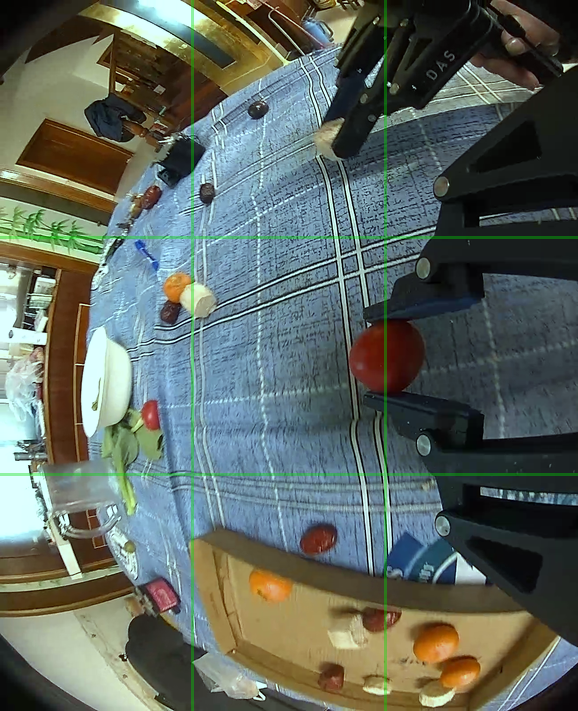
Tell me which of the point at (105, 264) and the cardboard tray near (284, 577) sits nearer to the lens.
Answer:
The cardboard tray near (284, 577).
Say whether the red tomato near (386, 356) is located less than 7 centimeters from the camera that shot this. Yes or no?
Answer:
No.
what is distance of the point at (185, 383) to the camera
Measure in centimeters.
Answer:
25.4 centimeters.
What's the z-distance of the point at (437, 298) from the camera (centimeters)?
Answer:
7.2 centimeters.
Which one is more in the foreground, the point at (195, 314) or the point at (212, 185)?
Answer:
The point at (195, 314).
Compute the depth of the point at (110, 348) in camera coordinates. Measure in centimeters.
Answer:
29.0 centimeters.
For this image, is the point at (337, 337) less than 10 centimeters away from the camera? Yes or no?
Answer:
No.
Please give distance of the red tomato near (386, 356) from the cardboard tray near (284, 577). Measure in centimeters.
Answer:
15.8 centimeters.
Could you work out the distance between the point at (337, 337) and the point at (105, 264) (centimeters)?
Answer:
55.0 centimeters.
